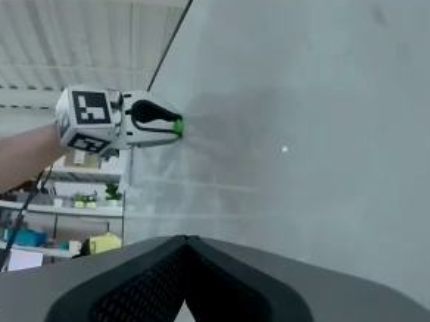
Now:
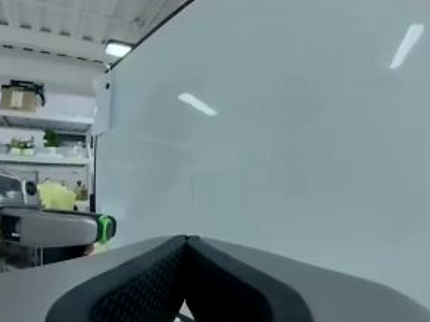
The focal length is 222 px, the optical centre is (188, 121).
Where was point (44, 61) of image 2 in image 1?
hidden
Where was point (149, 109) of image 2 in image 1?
[147, 167]
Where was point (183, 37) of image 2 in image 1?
[166, 82]
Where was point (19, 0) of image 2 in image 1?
[74, 68]
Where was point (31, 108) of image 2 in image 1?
[94, 164]
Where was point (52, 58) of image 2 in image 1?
hidden
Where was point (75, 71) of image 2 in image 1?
hidden
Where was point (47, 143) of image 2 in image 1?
[109, 196]
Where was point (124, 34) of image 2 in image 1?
hidden
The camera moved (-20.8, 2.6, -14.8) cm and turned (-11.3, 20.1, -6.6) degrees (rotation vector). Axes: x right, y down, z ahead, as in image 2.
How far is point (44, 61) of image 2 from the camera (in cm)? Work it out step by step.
Match in image 1: hidden, so can't triangulate
Depth ≈ 264.4 cm
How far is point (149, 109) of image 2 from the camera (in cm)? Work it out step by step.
Match in image 1: (147, 167)
Lens distortion: small
Without the rotation = (147, 167) rotated by (11.3, -20.1, 6.6) degrees = (55, 115)
Parallax in x = 55 − 149 = -94 px
Pixels from centre = 55 − 188 = -133 px
Depth = (focal length × move right − pixels from centre × move ahead) ÷ parallax = (222 × (-20.8) − (-133) × (-14.8)) ÷ (-94) = (-4617.6 − 1968.4) ÷ (-94) = -6586 ÷ (-94) = 70.1 cm
